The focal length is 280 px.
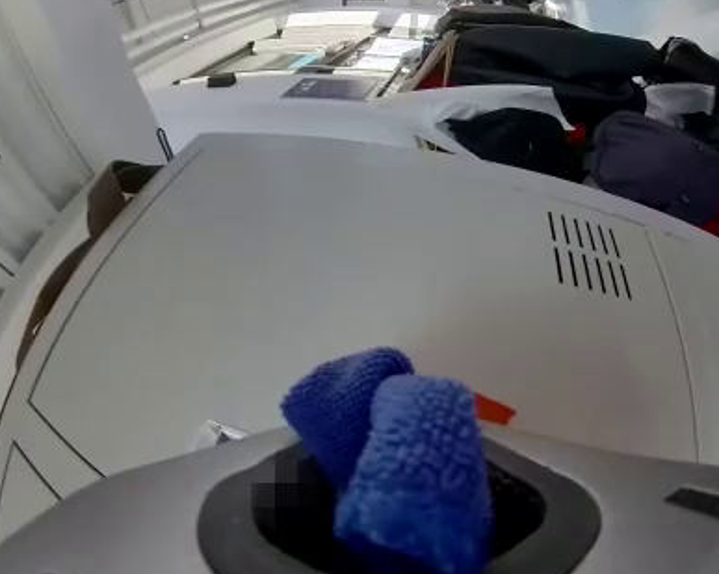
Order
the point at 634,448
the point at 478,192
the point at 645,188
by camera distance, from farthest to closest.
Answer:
the point at 645,188 → the point at 478,192 → the point at 634,448

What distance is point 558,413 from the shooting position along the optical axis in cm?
10.6

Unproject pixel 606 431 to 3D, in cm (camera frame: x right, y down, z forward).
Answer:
(11.7, 7.2, 9.6)

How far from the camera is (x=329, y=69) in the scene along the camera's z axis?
7.237ft

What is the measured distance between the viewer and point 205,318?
148mm

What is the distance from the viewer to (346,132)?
41.89 inches

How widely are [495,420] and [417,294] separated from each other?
74mm

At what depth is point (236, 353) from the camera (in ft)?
0.45

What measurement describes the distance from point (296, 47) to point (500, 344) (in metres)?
4.70

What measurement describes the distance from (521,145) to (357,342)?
2.272ft

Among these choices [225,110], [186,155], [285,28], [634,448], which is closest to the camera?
[634,448]

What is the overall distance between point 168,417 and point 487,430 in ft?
0.47

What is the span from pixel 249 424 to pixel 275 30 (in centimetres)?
598.4

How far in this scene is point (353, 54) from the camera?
2.63 m

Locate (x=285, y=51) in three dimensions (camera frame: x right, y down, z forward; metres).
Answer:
(-1.147, -3.350, 3.279)

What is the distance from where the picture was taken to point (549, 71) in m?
0.59

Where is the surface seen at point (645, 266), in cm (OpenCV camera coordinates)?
(20.9, -1.4, 14.5)

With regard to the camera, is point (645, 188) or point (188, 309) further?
point (645, 188)

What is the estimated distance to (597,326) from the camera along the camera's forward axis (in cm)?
12.6

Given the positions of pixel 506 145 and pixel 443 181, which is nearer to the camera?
pixel 443 181

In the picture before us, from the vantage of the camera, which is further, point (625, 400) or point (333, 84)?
point (333, 84)

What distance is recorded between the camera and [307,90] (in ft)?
4.40

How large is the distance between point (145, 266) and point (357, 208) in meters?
0.15
